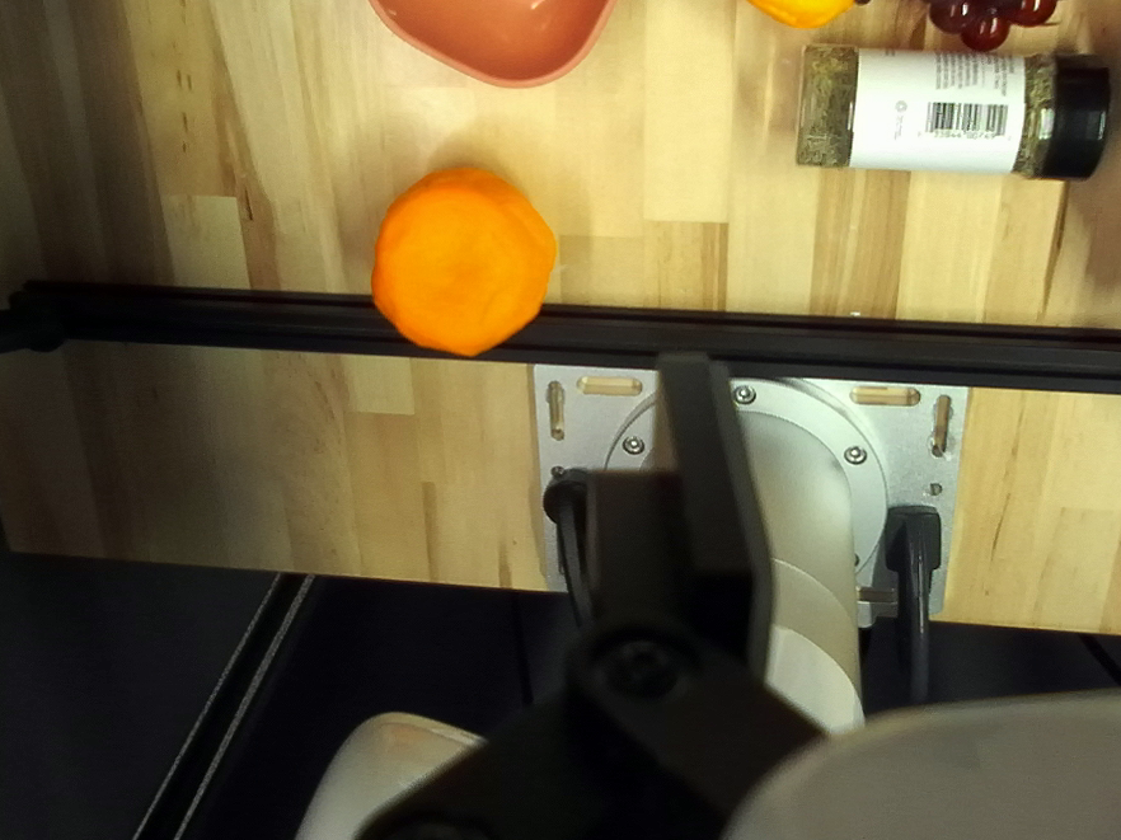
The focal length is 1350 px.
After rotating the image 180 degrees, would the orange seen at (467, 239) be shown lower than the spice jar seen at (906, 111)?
no
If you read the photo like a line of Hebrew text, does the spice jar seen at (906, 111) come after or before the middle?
before
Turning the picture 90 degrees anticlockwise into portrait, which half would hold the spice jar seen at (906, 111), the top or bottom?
top
